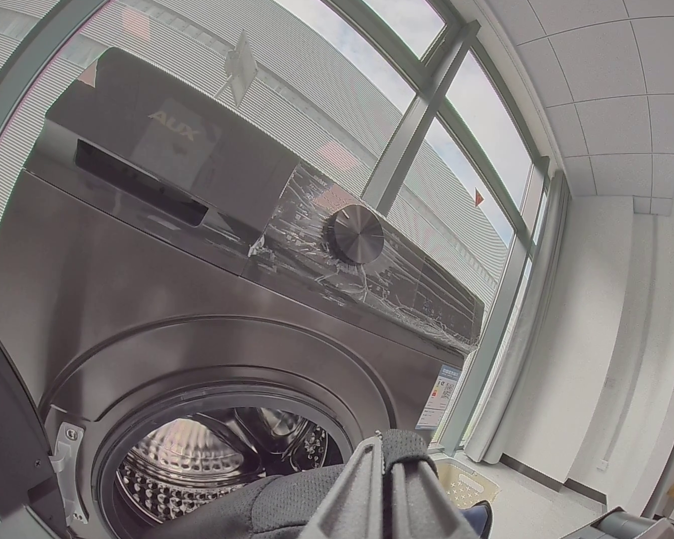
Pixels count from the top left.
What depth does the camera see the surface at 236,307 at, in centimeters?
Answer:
22.3 centimeters, roughly.
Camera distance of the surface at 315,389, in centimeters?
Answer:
The depth is 27.0 centimeters.
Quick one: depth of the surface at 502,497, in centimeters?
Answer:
I'd estimate 106.7 centimeters.
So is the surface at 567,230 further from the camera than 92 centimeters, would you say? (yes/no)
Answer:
yes
